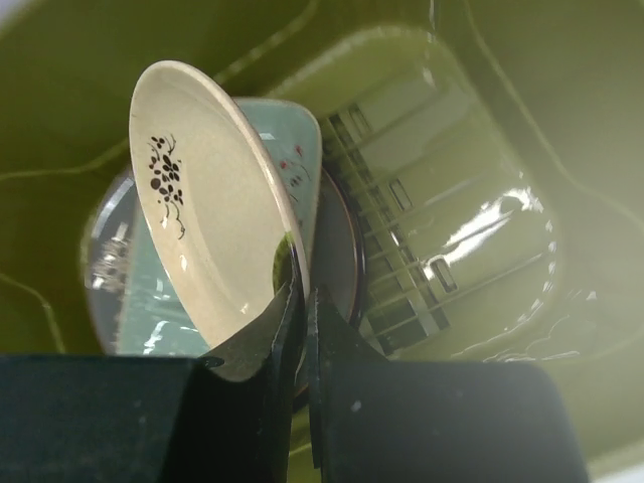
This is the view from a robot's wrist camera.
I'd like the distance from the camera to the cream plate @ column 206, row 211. 20.2 cm.
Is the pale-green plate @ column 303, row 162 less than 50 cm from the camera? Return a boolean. True
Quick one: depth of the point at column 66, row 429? 3.1 cm.
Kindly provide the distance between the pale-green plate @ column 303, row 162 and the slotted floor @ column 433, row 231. 10.7 cm.
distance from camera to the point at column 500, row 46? 21.4 cm.
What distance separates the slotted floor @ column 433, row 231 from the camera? 27.0 cm.
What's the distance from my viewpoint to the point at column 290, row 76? 30.3 cm.
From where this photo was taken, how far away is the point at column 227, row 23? 24.7 cm.
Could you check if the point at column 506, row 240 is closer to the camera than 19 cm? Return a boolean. False
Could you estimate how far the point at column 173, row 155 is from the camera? 19.5 cm.
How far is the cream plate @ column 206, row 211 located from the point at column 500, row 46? 18.2 cm.
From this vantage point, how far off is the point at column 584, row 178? 20.9 cm.
